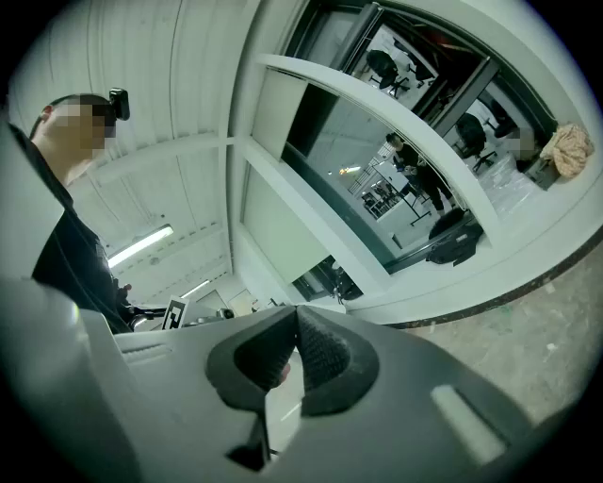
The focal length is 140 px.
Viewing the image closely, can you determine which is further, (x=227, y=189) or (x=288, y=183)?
(x=227, y=189)

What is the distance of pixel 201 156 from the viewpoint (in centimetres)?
134.7

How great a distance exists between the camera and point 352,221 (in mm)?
1322

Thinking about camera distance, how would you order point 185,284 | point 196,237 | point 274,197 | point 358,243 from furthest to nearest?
point 185,284, point 196,237, point 274,197, point 358,243

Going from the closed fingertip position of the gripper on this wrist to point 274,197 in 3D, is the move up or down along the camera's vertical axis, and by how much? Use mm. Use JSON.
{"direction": "up", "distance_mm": 517}

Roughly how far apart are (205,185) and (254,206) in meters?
0.776

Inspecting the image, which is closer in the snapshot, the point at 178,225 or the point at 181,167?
the point at 181,167

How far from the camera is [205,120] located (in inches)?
41.69

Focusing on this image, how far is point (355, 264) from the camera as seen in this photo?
101.0cm

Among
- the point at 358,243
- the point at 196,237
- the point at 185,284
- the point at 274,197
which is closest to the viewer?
the point at 358,243

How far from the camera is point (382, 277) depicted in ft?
3.218

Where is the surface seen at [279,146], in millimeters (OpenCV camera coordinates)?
(-205, -821, 1149)

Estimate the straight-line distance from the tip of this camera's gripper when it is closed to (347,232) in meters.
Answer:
1.035

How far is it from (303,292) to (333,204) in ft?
5.067

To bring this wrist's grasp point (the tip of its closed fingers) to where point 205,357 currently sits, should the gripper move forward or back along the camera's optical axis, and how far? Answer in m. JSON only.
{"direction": "back", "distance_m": 0.062}

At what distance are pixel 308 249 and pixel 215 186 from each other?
65.11 inches

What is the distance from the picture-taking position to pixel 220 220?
8.377 feet

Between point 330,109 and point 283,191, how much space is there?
893mm

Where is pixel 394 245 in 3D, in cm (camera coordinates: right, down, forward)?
(88.9, 7.8, 123.1)

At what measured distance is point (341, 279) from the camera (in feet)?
4.090

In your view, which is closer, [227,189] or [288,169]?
[288,169]

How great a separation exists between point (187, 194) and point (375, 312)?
8.430 ft

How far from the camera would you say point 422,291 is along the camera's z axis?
700 mm

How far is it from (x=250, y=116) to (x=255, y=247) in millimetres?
1932

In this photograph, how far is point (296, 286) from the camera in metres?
2.307

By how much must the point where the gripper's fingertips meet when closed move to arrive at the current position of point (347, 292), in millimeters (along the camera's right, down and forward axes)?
(416, 447, 1102)

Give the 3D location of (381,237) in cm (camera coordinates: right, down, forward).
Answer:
(72.9, -0.4, 121.4)
